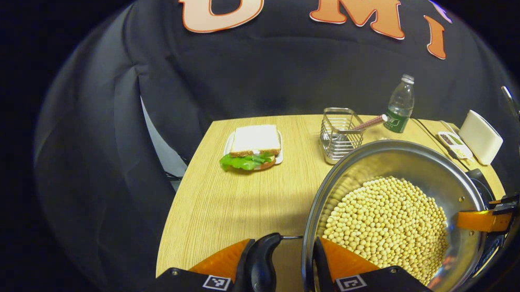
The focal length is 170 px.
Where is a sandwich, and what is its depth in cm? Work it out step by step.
Position in the image: (256, 145)
Edge pixels: (230, 149), (281, 146)
Size in pixels = sqrt((281 - 230)^2 + (149 - 146)^2) = 51 px
Real size ≈ 10.9 cm
Depth = focal length * real size / size in pixels = 170 * 10.9 / 51 = 36.3 cm
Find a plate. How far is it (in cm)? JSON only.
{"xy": [277, 161], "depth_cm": 36.2}
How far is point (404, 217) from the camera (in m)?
0.166
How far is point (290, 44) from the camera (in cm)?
40.3
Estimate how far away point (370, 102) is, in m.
0.550
